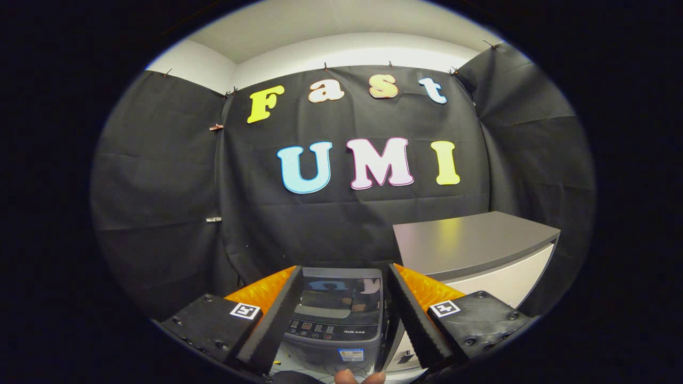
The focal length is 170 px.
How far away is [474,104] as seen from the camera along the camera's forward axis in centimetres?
79.1

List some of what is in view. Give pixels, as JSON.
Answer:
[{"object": "cabinet", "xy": [480, 245]}, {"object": "washing machine", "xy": [336, 325]}]

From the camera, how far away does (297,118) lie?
92.0 cm

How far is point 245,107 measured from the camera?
36.79 inches

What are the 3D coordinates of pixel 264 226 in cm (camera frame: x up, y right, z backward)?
(-18.7, -47.9, -94.1)

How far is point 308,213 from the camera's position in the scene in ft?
3.05

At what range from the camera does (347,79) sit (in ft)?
2.96

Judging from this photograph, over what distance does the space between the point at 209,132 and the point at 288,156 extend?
66.7 centimetres

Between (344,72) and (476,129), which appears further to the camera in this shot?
(344,72)

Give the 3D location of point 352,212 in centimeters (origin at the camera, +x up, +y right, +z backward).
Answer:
(-8.1, 3.8, -91.8)

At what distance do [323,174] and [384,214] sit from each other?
411 millimetres

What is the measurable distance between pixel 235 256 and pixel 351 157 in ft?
3.36

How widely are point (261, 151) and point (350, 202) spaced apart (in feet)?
2.10

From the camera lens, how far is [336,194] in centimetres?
92.0

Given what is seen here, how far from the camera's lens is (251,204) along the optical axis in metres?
0.94

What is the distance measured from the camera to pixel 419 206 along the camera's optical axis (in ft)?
2.94
